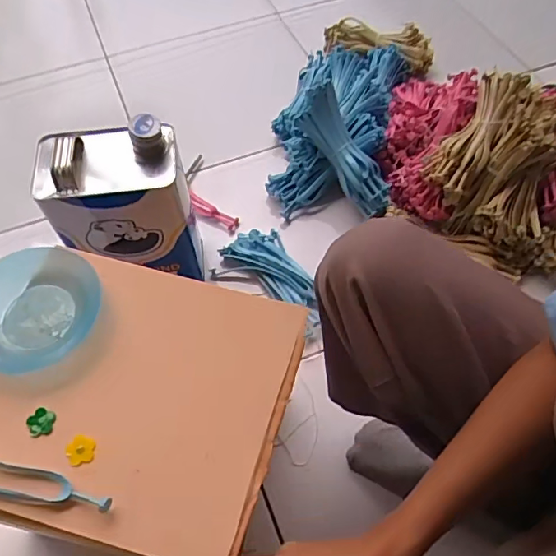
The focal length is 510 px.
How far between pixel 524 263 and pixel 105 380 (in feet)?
1.983

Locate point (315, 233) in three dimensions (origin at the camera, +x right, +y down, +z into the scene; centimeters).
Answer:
(6.8, -8.2, 93.0)

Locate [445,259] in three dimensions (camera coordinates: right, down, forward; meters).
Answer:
(0.135, -0.015, 0.412)

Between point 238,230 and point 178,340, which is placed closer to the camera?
point 178,340

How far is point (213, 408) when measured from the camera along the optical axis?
47.1 centimetres

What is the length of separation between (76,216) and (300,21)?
2.631 feet

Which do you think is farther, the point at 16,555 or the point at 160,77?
the point at 160,77

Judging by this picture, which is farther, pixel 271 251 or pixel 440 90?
pixel 440 90

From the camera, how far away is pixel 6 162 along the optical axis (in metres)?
1.117

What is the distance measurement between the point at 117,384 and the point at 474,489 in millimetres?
310

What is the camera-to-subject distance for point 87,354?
47.2cm

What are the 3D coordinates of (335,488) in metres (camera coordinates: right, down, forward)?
(0.070, 0.258, 0.628)

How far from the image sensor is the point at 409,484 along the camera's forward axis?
0.618m

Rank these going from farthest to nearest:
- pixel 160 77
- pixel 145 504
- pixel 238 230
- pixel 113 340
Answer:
pixel 160 77 → pixel 238 230 → pixel 113 340 → pixel 145 504

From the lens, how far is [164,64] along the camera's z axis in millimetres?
1115

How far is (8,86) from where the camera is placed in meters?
0.994

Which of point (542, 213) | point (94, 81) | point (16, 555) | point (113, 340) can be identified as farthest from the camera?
point (94, 81)

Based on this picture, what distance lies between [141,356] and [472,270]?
0.302m

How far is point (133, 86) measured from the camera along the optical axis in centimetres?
117.2

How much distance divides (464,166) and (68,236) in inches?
20.87

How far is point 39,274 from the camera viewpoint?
0.496 m

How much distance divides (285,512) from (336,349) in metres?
0.253

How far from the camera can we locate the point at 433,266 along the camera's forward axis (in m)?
0.407
